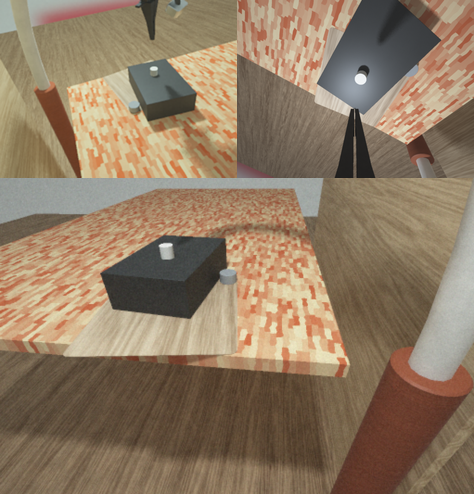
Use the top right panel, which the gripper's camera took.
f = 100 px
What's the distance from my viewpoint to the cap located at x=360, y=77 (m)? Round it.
0.22 meters

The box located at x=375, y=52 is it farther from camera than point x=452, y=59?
no

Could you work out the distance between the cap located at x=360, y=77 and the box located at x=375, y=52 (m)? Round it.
0.06 meters

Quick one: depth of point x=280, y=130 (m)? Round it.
1.89 meters

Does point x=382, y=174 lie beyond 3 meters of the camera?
no

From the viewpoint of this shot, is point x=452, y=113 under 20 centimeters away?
no

